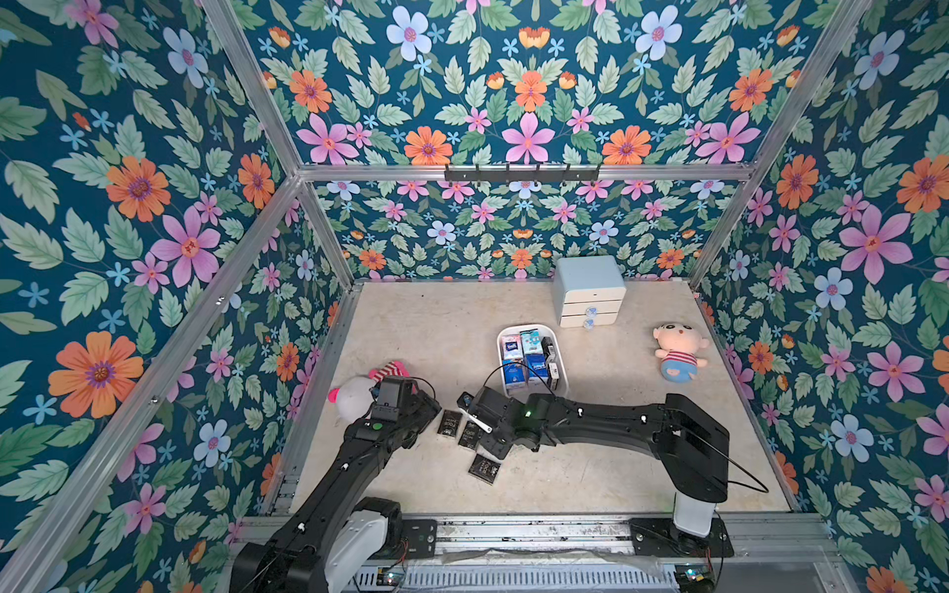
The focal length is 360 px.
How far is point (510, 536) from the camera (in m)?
0.77
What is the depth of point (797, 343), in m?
0.84
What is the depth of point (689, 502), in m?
0.56
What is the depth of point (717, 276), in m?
1.15
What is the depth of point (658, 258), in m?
1.20
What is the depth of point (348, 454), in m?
0.55
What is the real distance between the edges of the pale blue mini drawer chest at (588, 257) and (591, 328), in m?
0.21
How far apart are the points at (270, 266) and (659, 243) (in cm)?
110.6
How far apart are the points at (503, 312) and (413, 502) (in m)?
0.58
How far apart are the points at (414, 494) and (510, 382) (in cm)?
33.6
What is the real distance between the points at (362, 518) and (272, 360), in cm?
48.9
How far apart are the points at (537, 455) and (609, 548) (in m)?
0.23
